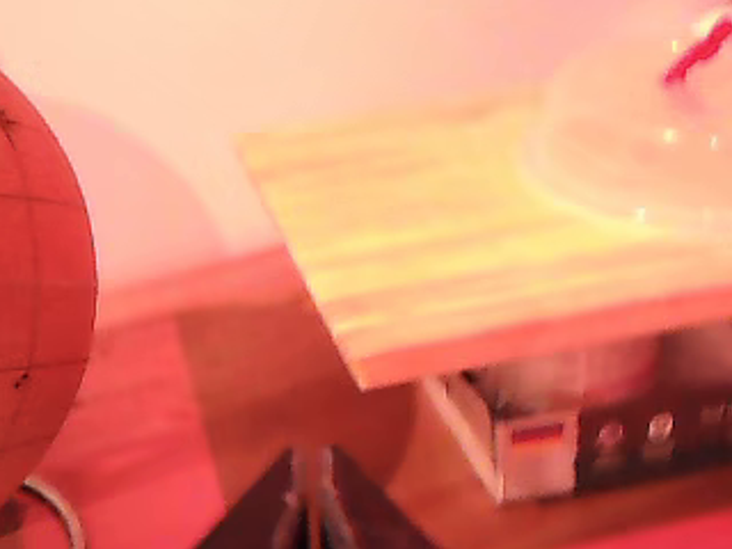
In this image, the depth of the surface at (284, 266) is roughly 0.80 meters.
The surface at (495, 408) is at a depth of 0.53 meters.
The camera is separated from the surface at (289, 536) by 0.10 meters.
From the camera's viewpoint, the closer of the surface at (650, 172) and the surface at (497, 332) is the surface at (497, 332).
